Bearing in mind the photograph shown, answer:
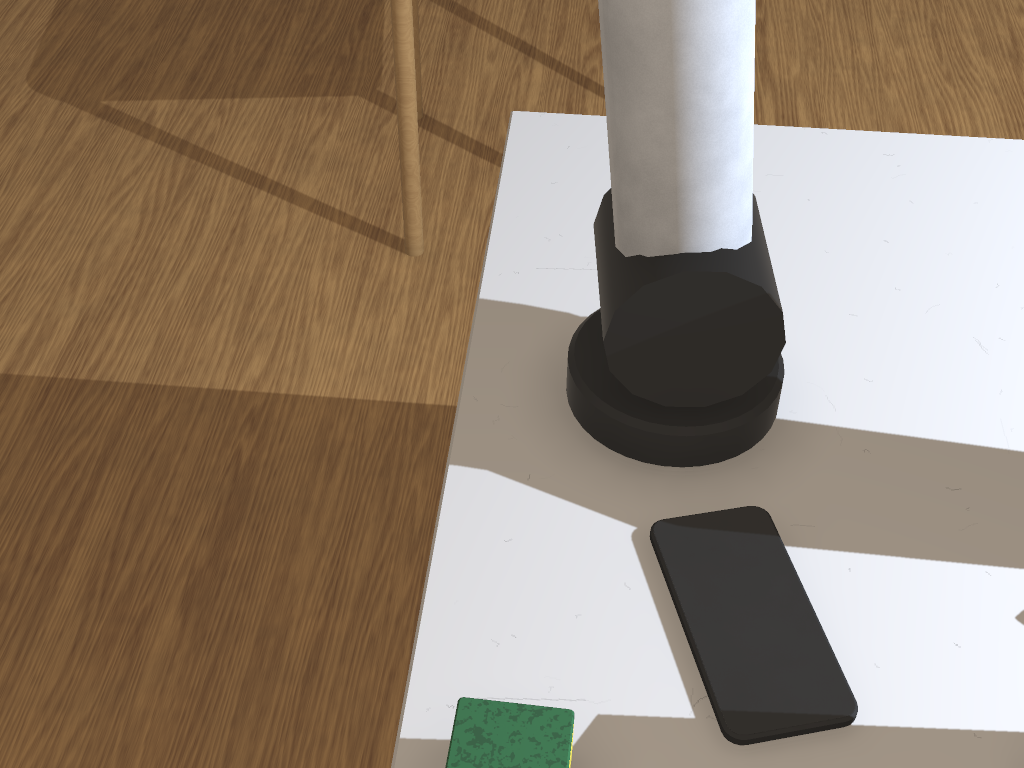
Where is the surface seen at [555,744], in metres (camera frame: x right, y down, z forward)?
(0.021, 0.172, 0.649)

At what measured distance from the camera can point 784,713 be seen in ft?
2.292

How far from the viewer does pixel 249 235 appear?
2.063m

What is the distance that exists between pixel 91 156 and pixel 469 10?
791 mm

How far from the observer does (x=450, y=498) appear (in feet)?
2.684

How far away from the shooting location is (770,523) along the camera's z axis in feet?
2.605

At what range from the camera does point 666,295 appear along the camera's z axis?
75.6 centimetres

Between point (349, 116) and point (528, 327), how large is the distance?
4.817 ft

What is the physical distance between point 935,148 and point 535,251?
356mm

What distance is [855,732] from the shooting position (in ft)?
2.297

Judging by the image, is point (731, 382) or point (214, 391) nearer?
point (731, 382)

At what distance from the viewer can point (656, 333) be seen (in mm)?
775

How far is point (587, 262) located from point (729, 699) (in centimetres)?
38.5

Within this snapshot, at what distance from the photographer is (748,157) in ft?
2.425

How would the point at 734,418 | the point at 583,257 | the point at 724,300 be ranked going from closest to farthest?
the point at 724,300, the point at 734,418, the point at 583,257

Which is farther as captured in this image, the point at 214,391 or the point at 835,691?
the point at 214,391

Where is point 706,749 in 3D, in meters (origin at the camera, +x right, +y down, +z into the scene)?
(0.099, 0.186, 0.692)
